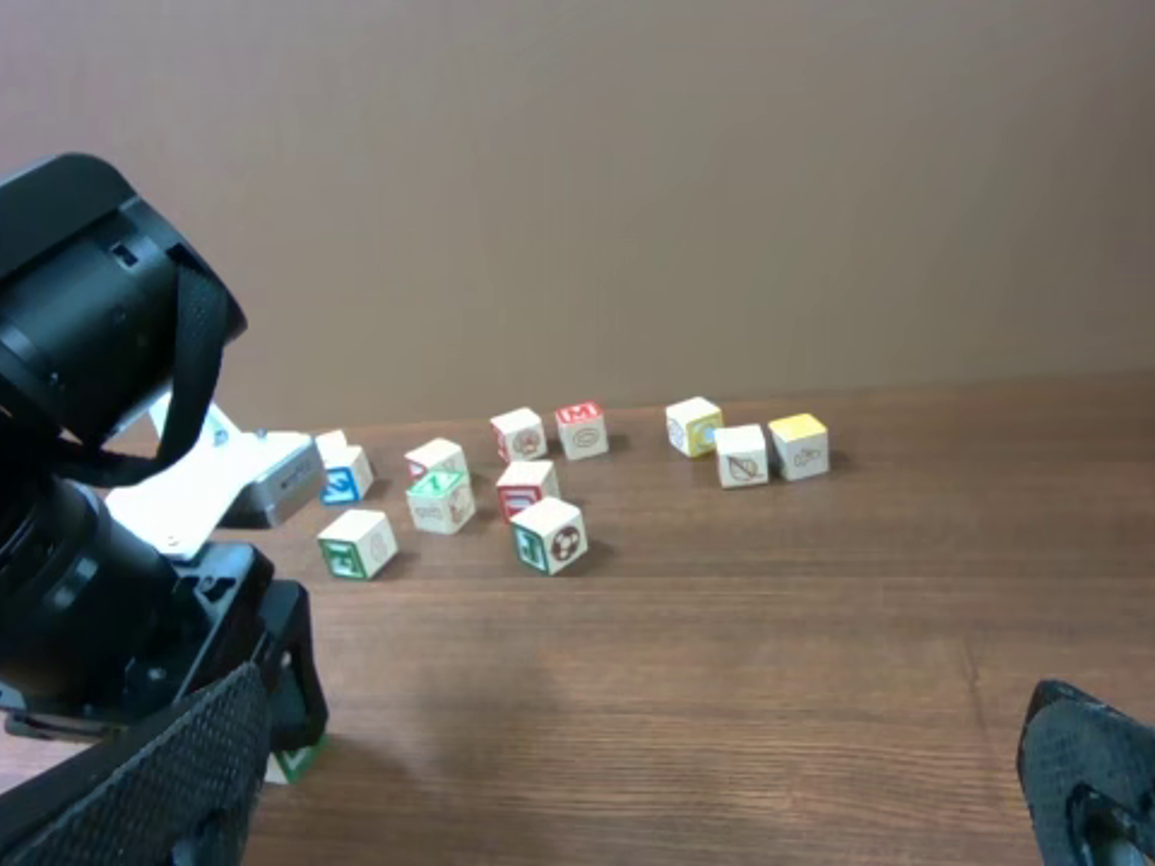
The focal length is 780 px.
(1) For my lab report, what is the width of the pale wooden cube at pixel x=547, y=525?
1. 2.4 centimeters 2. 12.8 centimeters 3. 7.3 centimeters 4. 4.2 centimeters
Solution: 4
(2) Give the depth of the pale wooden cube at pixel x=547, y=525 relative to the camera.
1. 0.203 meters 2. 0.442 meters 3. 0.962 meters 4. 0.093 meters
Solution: 2
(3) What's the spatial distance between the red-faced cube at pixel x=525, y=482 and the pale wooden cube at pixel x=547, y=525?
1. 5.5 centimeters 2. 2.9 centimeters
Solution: 1
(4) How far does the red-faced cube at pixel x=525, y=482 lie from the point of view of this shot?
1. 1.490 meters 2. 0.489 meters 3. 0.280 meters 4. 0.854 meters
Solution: 2
